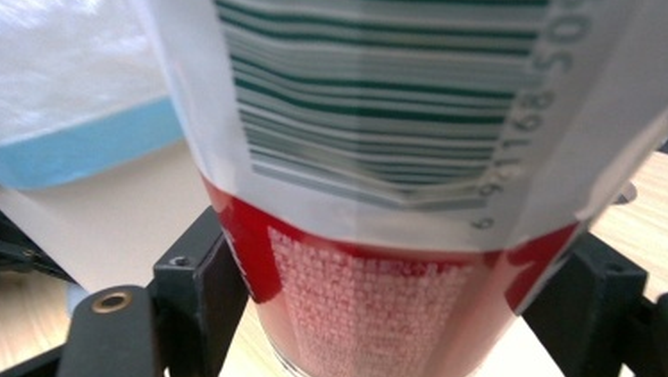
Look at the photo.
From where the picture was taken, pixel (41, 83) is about 161 mm away.
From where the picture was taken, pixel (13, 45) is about 152 mm away.
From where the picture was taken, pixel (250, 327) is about 288 mm away.
